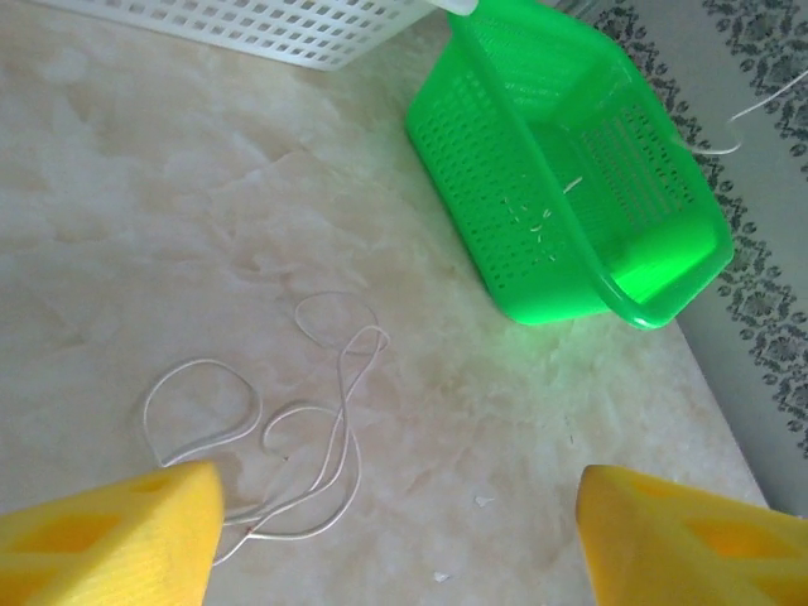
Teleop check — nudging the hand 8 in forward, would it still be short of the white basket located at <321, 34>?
yes
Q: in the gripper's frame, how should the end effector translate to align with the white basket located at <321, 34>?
left by 1.9 in, then up by 3.5 in
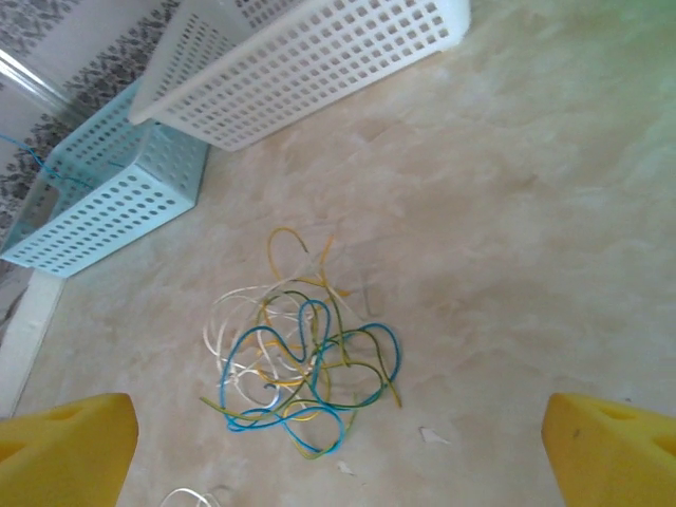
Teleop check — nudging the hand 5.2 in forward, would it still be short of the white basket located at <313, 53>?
yes
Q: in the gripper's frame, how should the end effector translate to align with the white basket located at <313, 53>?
left by 0.8 in, then up by 3.0 in
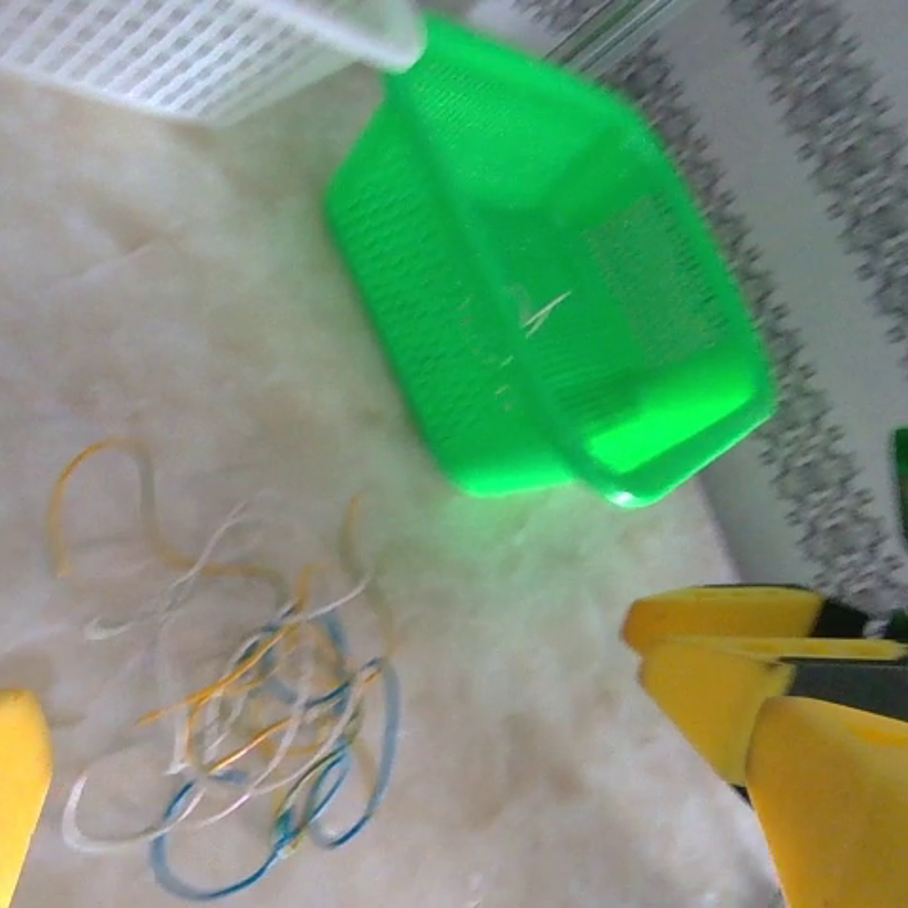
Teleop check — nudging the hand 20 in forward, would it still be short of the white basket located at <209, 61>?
no
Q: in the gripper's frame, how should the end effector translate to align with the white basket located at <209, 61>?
left by 3.1 in, then up by 3.4 in
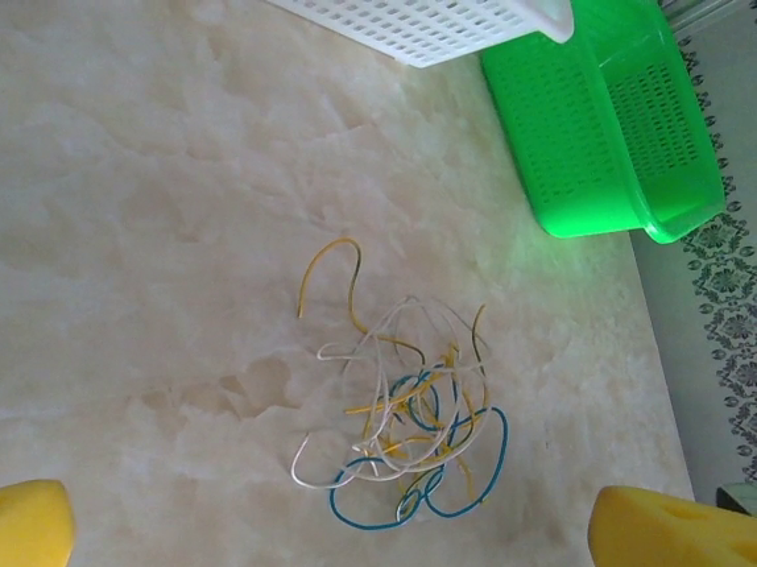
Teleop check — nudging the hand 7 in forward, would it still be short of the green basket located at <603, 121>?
yes
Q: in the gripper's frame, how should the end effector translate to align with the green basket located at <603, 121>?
right by 8.2 in, then up by 1.4 in
